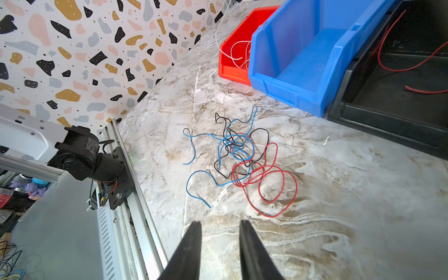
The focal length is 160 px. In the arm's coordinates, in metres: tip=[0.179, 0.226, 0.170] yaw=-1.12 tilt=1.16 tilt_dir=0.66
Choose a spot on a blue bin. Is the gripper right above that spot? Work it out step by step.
Blue bin: pixel (307, 43)
Spot straight below the gripper: (273, 250)
Offset right in the image ≈ 0.151 m
Offset up in the image ≈ 0.367 m
Image right, in the arm's axes = (cos(yaw), sin(yaw)) = (cos(-1.12), sin(-1.12)) = (0.436, -0.900)
Image up, in the arm's axes = (-sin(yaw), cos(yaw)) = (0.900, 0.436)
Move = offset right × image right + offset up × image up = 0.151 × (0.436, -0.900) + 0.367 × (0.900, 0.436) = (0.396, 0.024) m
New position = tip + move = (0.179, 0.226) + (0.396, 0.024) = (0.575, 0.250) m
Length of the move = √(0.396² + 0.024²) = 0.397 m
Lined up (within 0.02 m)? 0.397 ≥ 0.02, so no
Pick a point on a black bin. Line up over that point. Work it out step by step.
Black bin: pixel (377, 103)
Spot straight below the gripper: (273, 250)
Offset right in the image ≈ 0.189 m
Offset up in the image ≈ 0.170 m
Image right, in the arm's axes = (cos(yaw), sin(yaw)) = (cos(-1.12), sin(-1.12)) = (0.436, -0.900)
Image up, in the arm's axes = (-sin(yaw), cos(yaw)) = (0.900, 0.436)
Move = offset right × image right + offset up × image up = 0.189 × (0.436, -0.900) + 0.170 × (0.900, 0.436) = (0.235, -0.096) m
New position = tip + move = (0.179, 0.226) + (0.235, -0.096) = (0.414, 0.130) m
Length of the move = √(0.235² + (-0.096)²) = 0.254 m
Lined up already (within 0.02 m)? 0.254 ≥ 0.02, so no
